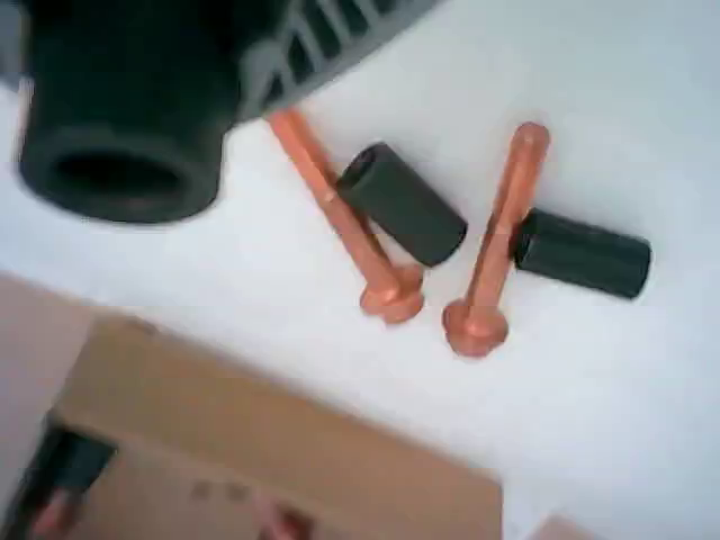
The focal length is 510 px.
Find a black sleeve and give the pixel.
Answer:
(118,142)

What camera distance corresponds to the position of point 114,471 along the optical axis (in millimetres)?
229
